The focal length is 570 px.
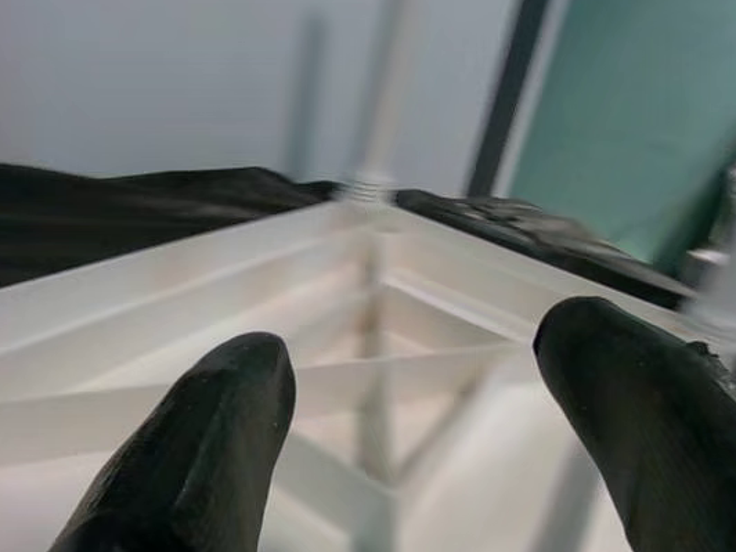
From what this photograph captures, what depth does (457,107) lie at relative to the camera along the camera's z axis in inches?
34.21

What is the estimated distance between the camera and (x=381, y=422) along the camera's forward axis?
9.39 inches

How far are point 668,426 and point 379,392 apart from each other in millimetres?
189

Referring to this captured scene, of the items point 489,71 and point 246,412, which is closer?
point 246,412

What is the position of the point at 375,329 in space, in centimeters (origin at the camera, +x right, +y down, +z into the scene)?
(0.5, 3.3, 34.5)

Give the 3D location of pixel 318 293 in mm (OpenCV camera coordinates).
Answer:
(-31, 12, 362)

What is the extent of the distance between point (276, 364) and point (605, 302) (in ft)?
0.185

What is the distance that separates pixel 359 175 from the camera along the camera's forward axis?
0.500 metres

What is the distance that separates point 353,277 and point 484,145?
23.12 inches

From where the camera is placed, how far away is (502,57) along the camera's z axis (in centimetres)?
87.9

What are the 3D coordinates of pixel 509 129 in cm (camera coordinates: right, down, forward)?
(23.3, -24.0, 92.6)

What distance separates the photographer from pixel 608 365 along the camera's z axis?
0.083 metres

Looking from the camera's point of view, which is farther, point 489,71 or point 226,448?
point 489,71

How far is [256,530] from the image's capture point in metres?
0.080

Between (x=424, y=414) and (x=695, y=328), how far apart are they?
9.72 inches

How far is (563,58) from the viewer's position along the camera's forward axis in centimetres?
92.2

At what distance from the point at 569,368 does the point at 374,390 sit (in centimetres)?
16.7

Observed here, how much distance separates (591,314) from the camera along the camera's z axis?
0.094m

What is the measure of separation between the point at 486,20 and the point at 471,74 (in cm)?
7.9

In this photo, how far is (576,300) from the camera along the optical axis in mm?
99
